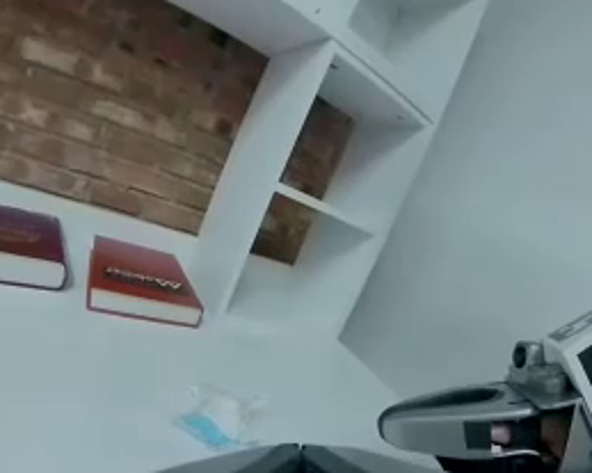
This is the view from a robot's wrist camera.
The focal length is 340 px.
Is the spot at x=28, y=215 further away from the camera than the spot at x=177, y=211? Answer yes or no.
No.
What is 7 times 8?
It's 56.
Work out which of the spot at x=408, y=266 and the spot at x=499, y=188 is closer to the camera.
Closer: the spot at x=499, y=188
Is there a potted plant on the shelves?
No, there's no plant there.
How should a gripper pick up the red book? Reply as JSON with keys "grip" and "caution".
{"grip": "Grasp it firmly across the spine and pages so the covers stay shut", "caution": "Lift slowly and keep it level so it doesn't slip or fall open"}
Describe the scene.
A tilted view shows a white surface with two thick hardcover books and a crinkled clear and blue item lying on it. Behind them are white shelves and a brown brick-patterned wall, with a plain pale wall to the right. Parts of grey and black equipment show at the bottom and lower right.
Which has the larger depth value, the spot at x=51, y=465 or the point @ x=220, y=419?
Probably the point @ x=220, y=419.
